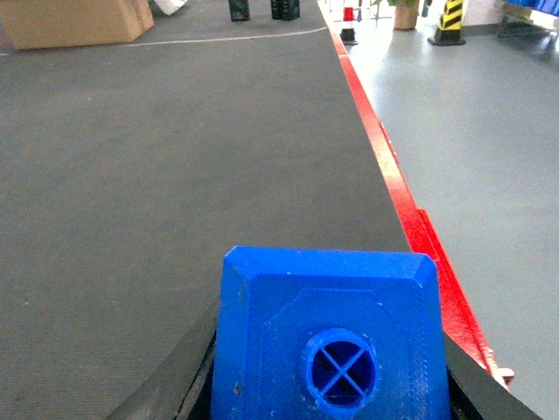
Estimate the distance from the camera to the spot at pixel [350, 378]. 0.063m
Estimate the distance from the camera to the grey conveyor belt at [175, 157]. 0.643m
Estimate the distance from the camera to the spot at pixel [138, 215]. 0.513m
Estimate the distance from the camera to the spot at pixel [263, 279]. 0.065m
Estimate the distance from the camera to the spot at pixel [190, 395]. 0.061m
Estimate the distance from the camera to the spot at pixel [51, 337]. 0.361m
Is the spot at pixel [91, 138] less than 0.3m out from the lens? No
